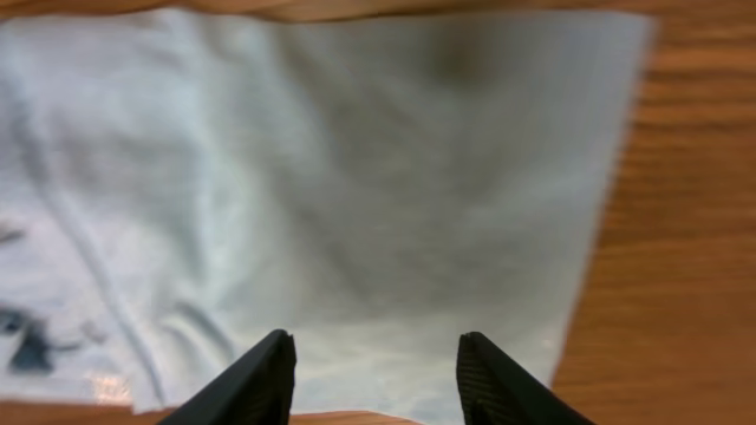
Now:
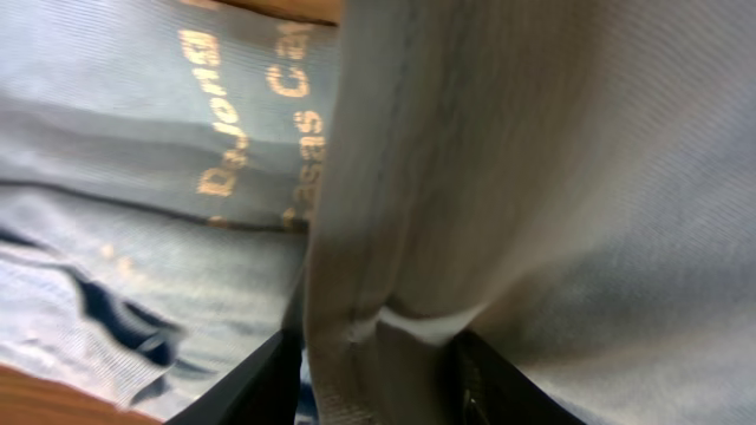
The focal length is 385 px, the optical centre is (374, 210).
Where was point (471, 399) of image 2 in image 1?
on the gripper
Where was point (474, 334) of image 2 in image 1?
on the gripper
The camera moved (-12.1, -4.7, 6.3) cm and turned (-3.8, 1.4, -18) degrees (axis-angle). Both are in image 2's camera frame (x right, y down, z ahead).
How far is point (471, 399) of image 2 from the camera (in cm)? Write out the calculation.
In image 1: it moves with the camera, so can't triangulate
Depth ≈ 7.9 cm
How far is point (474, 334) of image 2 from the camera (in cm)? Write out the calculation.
In image 1: it moves with the camera, so can't triangulate
Depth ≈ 8.8 cm
